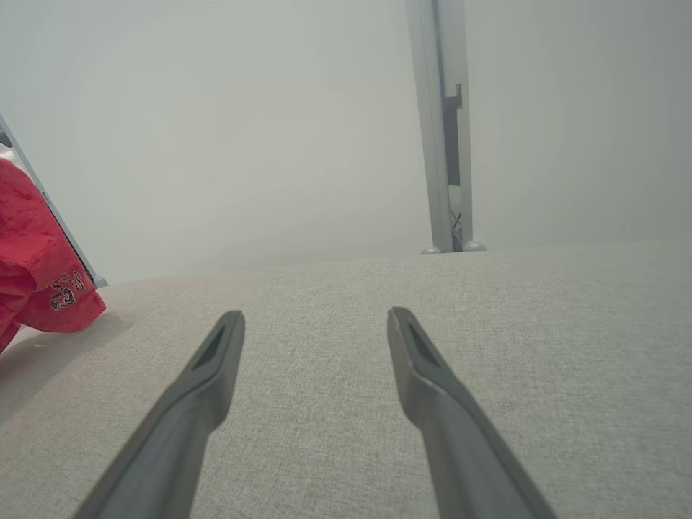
<question>Which is further off, the surface at (543,204) or the surface at (670,71)? Tell me briefly.</question>
<answer>The surface at (543,204) is deeper.</answer>
<question>What's the distance to the surface at (517,103) from the camera position (inches)? Tell me briefly.</question>
<answer>I'd say 21.5 in.</answer>
<question>Give the depth of the surface at (641,367) relative to the camera. Measure in inches. Tell me briefly.</question>
<answer>The surface at (641,367) sits about 8.0 in away.</answer>
<question>Depth of the surface at (657,165) from the viewer (inches)? Tell me briefly.</question>
<answer>It's 21.1 in away.</answer>
<question>How far into the scene is the surface at (596,337), counting from the camera (inches)? Tell me briefly.</question>
<answer>The surface at (596,337) sits about 9.0 in away.</answer>
<question>What's the camera's distance to the surface at (413,73) (inches)? Tell me briefly.</question>
<answer>I'd say 21.9 in.</answer>
